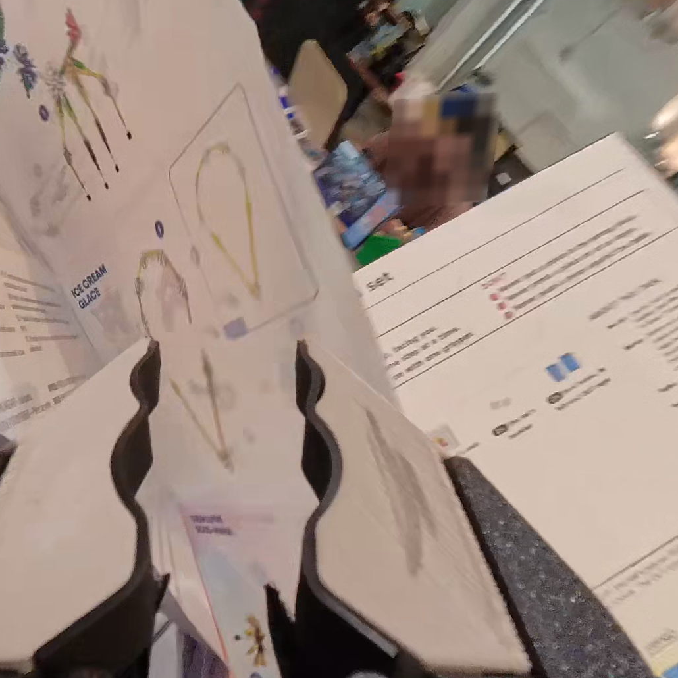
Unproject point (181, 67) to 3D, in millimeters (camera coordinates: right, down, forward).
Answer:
(-51, -84, 171)

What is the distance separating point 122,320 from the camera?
0.189 meters

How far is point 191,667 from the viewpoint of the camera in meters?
0.289

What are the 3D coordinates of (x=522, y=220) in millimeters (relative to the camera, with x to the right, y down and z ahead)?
(101, -65, 350)

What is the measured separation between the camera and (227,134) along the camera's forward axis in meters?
0.169

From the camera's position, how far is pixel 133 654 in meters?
0.066

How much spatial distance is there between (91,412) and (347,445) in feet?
0.163

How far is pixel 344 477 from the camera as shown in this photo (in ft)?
0.292

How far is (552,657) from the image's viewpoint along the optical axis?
2.57 inches

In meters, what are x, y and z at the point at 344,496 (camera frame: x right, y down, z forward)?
(0.000, 0.026, 0.084)

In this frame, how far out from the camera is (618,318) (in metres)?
0.333

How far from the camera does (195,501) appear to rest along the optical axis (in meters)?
0.189

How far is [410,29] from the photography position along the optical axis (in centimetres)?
532.6
